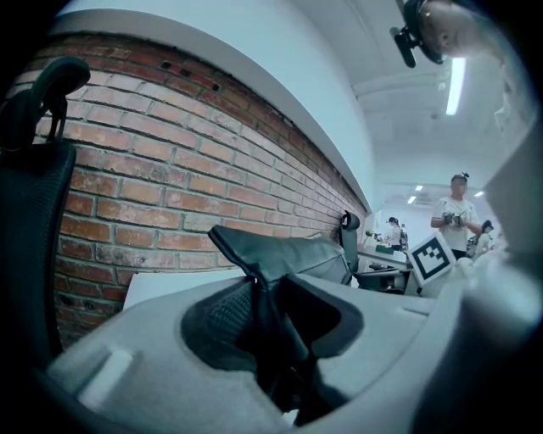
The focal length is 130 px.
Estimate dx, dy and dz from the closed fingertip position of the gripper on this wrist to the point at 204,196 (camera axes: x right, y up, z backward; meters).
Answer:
(-0.205, 0.111, -0.245)

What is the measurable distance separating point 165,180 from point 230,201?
20.3cm

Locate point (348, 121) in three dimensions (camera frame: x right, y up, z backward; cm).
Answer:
(63.7, 77.7, -82.0)

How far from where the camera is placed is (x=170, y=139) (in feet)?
0.865

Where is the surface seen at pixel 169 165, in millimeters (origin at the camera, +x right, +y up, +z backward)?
(-272, 134, -277)

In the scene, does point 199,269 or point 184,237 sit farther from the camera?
point 199,269

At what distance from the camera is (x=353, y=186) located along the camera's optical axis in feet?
3.856

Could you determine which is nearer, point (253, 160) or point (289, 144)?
point (253, 160)

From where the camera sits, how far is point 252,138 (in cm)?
43.8

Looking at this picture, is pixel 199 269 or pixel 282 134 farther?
pixel 282 134

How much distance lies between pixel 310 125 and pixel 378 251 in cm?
179.7

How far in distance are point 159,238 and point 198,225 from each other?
114mm

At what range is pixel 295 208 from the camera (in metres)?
0.653

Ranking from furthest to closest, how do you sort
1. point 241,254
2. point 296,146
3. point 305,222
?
1. point 305,222
2. point 296,146
3. point 241,254

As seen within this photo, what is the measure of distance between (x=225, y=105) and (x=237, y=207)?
364mm

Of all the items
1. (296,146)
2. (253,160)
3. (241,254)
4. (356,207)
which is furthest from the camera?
(356,207)

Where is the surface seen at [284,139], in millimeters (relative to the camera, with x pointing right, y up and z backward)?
(64, 359, -549)

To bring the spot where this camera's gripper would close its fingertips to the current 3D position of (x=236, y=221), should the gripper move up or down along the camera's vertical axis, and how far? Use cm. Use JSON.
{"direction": "up", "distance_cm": 3.2}

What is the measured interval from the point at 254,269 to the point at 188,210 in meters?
0.328

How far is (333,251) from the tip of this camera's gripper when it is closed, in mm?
148

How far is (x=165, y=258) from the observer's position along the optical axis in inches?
11.48

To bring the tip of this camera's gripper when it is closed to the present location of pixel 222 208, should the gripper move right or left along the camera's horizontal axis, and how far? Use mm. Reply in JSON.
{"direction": "left", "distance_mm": 164}

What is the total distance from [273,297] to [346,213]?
118.4cm

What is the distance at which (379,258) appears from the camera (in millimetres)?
1098

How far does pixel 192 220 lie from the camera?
33.7 cm

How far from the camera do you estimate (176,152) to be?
0.284m

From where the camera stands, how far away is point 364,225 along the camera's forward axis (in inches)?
91.91
